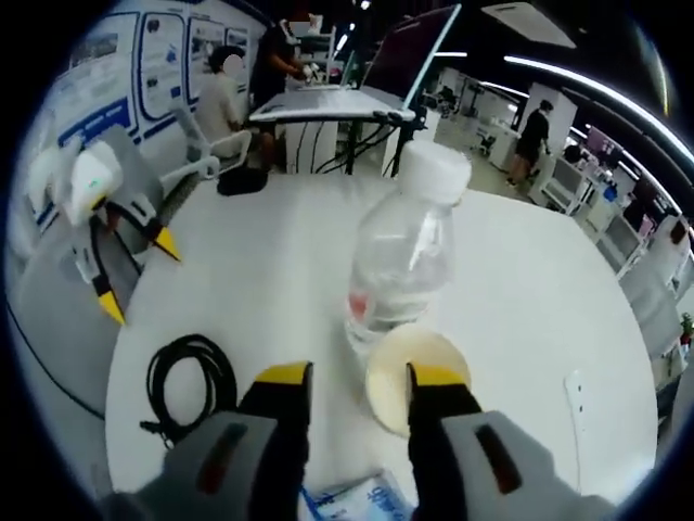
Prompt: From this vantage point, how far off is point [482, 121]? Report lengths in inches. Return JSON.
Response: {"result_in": 149.8}

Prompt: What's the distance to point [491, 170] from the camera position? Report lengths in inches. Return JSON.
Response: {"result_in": 119.2}

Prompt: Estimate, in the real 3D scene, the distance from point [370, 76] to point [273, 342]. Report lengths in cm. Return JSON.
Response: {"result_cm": 64.4}

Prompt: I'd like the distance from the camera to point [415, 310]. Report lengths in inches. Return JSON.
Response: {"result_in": 5.2}

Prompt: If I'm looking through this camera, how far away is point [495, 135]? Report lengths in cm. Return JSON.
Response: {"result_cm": 303.5}

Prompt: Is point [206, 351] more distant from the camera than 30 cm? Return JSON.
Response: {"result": false}

